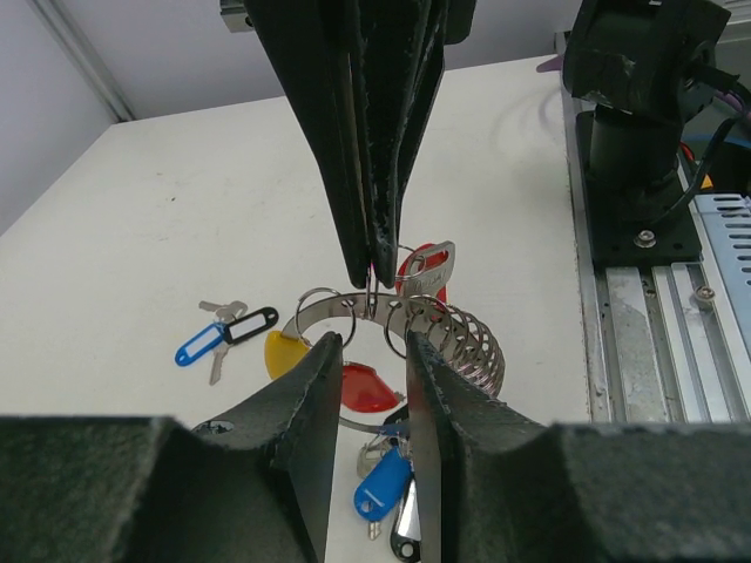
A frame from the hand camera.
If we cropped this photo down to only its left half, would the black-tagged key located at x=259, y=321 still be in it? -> Yes
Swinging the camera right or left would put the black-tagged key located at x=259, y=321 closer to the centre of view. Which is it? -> Left
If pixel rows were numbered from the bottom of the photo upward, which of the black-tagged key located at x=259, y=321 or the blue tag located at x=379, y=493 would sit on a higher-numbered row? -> The black-tagged key
